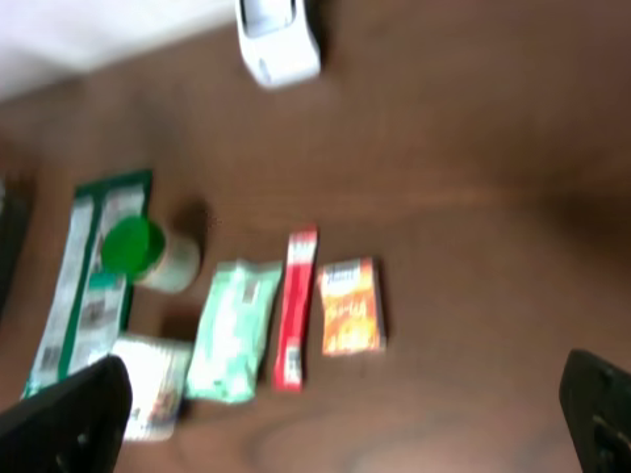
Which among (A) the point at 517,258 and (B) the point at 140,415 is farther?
(B) the point at 140,415

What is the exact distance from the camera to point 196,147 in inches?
22.18

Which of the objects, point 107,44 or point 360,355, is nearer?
point 360,355

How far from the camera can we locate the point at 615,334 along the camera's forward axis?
0.304m

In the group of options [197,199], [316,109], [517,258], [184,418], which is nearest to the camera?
[517,258]

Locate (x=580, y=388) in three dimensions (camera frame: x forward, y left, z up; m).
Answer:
(0.085, -0.055, -0.031)

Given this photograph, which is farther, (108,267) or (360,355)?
(108,267)

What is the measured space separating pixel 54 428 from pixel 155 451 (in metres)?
0.435

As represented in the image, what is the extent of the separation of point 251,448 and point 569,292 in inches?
12.30

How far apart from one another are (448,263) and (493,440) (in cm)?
14.5

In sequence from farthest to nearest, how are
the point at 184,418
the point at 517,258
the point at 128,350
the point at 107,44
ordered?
the point at 107,44, the point at 184,418, the point at 128,350, the point at 517,258

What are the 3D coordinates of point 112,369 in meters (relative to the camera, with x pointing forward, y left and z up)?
(0.092, 0.043, -0.028)

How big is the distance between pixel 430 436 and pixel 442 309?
10.3cm

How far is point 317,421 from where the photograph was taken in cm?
38.3

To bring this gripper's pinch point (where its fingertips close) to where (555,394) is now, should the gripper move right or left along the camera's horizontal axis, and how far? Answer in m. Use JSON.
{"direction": "right", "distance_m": 0.175}

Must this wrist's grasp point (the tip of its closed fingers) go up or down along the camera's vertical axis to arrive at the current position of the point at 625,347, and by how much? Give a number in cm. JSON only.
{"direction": "down", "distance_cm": 4.7}

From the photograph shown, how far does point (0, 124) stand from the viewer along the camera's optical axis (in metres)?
0.816

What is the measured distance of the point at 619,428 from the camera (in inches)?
2.89

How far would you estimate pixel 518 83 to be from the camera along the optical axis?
1.305 feet

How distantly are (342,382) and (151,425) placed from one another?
18.0 centimetres

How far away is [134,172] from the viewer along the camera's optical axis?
59.1 centimetres

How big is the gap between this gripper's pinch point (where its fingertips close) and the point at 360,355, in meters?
0.301

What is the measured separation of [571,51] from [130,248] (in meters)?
0.466

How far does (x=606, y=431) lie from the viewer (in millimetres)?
78

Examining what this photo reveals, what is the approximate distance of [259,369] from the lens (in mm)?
424

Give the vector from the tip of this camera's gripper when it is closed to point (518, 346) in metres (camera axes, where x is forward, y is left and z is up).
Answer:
(0.236, -0.157, -0.053)

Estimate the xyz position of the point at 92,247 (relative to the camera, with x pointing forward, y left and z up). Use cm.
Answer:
(56.5, 28.7, -1.4)
